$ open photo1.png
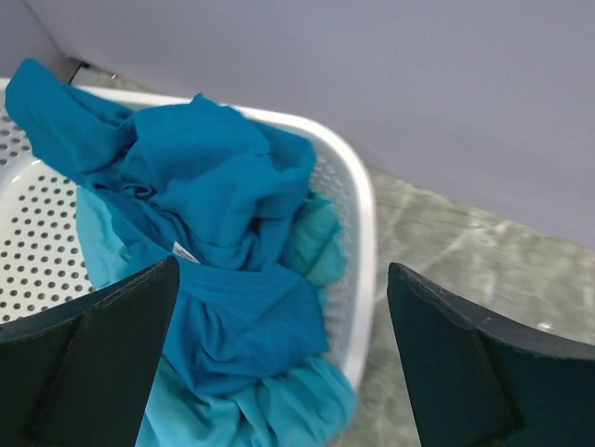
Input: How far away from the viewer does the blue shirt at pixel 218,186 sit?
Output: Close to 215 mm.
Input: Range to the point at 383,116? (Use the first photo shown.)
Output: Approximately 301 mm.
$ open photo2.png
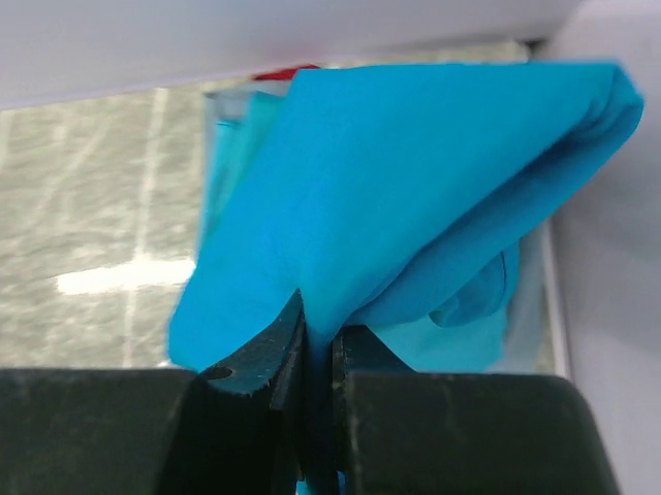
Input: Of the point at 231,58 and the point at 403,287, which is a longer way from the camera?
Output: I think the point at 231,58.
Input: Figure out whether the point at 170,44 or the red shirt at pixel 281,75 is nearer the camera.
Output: Pretty sure it's the point at 170,44.
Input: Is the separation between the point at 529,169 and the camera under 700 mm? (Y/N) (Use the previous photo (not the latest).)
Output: Y
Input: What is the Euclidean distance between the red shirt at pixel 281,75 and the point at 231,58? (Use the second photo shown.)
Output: About 46 mm.
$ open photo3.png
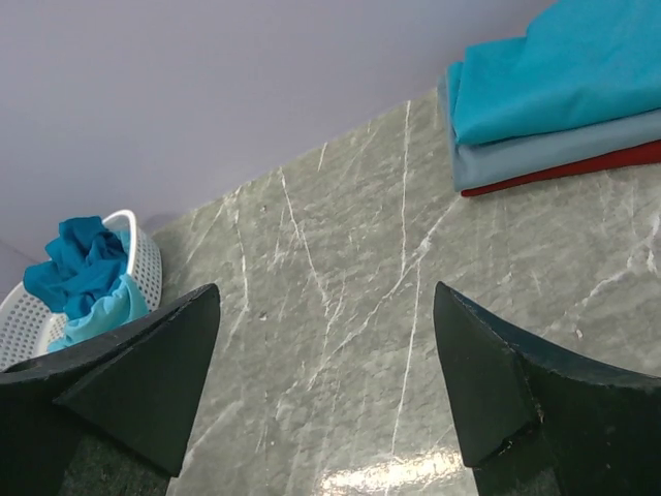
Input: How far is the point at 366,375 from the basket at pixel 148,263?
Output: That's roughly 414 mm.
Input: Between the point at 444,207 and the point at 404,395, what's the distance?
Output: About 225 mm, straight-line.
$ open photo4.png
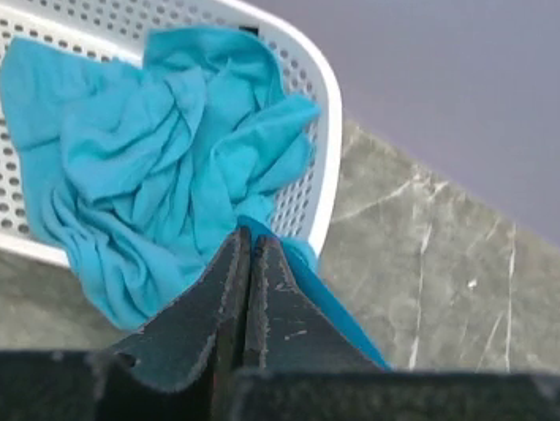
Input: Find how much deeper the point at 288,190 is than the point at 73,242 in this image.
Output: The point at 288,190 is farther by 131 mm.
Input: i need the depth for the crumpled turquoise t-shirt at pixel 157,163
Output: The crumpled turquoise t-shirt at pixel 157,163 sits about 445 mm away.
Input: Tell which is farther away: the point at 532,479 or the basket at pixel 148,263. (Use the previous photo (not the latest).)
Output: That's the basket at pixel 148,263.
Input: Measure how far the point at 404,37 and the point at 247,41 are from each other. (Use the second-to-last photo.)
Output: roughly 216 mm
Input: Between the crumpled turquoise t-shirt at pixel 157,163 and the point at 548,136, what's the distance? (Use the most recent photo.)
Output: My estimate is 335 mm.
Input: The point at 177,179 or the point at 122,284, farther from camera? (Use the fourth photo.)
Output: The point at 177,179 is further.
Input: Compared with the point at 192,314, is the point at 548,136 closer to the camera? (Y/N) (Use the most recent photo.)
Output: N
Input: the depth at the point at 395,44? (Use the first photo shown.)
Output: It's about 230 mm away.
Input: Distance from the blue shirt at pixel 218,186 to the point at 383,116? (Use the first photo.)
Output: Around 161 mm.
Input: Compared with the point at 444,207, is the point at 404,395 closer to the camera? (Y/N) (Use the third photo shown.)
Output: Y
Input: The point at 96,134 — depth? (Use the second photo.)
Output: Close to 376 mm.
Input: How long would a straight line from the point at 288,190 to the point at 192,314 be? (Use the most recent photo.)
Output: 399 mm or so.
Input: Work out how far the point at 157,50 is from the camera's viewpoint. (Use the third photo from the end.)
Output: Maybe 318 mm.
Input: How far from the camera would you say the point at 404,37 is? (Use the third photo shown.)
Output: The point at 404,37 sits about 564 mm away.
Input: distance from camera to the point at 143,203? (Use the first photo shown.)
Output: 262 mm or so.
